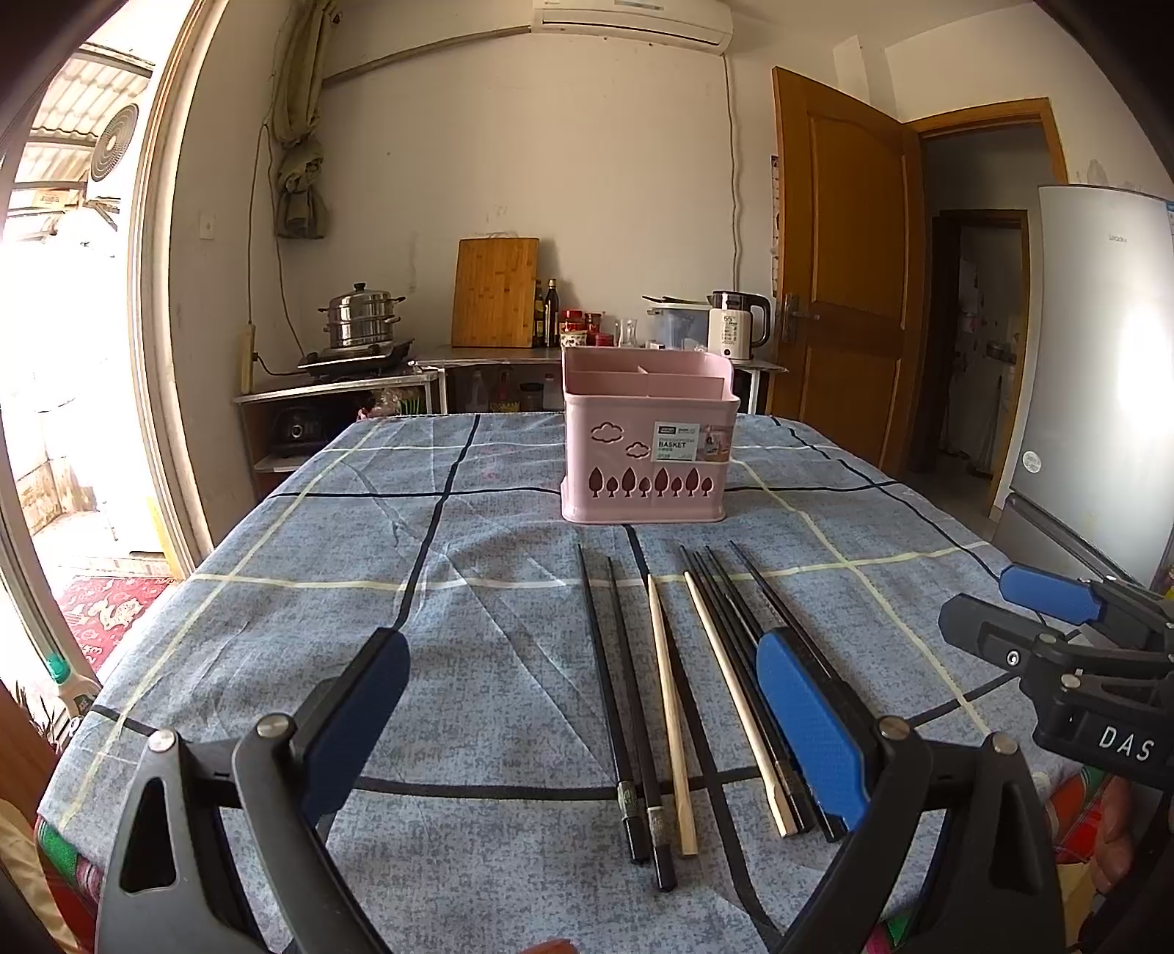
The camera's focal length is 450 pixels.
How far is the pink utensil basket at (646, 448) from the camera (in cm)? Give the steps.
True size ~ 13.8 cm
Opposite edges: (565, 435), (731, 437)
Apparent size = sqrt((731 - 565)**2 + (437 - 435)**2) = 166 px
Distance from the camera = focal length * true size / apparent size = 450 * 13.8 / 166 = 37.4 cm
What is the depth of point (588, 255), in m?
1.550
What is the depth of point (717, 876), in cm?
12.0
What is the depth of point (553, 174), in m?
1.400
